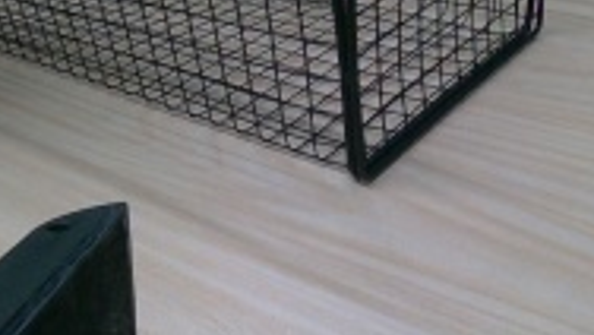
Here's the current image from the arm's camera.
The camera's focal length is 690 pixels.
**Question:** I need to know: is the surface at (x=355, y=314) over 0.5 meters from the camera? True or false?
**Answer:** False.

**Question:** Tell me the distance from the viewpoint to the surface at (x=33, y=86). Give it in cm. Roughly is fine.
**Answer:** Looks like 33 centimeters.

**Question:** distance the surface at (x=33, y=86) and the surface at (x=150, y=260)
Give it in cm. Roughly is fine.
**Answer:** roughly 15 centimeters

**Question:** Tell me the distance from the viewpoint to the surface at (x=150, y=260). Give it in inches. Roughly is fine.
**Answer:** Roughly 9 inches.

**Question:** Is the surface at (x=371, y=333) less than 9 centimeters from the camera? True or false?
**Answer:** False.

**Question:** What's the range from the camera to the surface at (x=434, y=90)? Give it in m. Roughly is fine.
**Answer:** The surface at (x=434, y=90) sits about 0.28 meters away.

